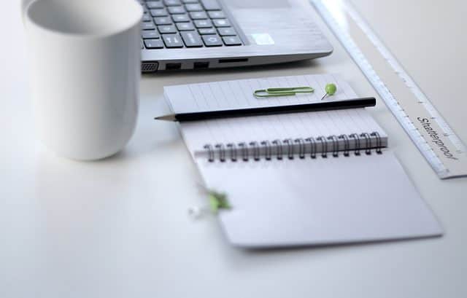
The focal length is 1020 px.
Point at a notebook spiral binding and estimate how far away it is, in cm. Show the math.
Location: (292, 147)
Opposite edges: (208, 153), (380, 143)
Apparent size = √((380 − 208)² + (153 − 143)²) = 172 px
True size ≈ 12.6 cm
Distance = focal length × true size / apparent size = 1020 × 12.6 / 172 = 74.7 cm
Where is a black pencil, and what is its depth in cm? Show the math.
Location: (271, 111)
Opposite edges: (157, 119), (376, 102)
Apparent size = √((376 − 157)² + (119 − 102)²) = 220 px
True size ≈ 16.7 cm
Distance = focal length × true size / apparent size = 1020 × 16.7 / 220 = 77.4 cm
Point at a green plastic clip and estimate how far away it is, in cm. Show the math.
Location: (282, 92)
Opposite edges: (253, 94), (314, 89)
Apparent size = √((314 − 253)² + (94 − 89)²) = 61 px
True size ≈ 4.8 cm
Distance = focal length × true size / apparent size = 1020 × 4.8 / 61 = 80.3 cm
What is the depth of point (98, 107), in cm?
69.2
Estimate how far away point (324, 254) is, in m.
0.686
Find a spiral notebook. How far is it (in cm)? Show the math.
Location: (300, 167)
Opposite edges: (165, 95), (441, 230)
Apparent size = √((441 − 165)² + (230 − 95)²) = 307 px
True size ≈ 22.1 cm
Distance = focal length × true size / apparent size = 1020 × 22.1 / 307 = 73.4 cm
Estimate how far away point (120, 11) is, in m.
0.712
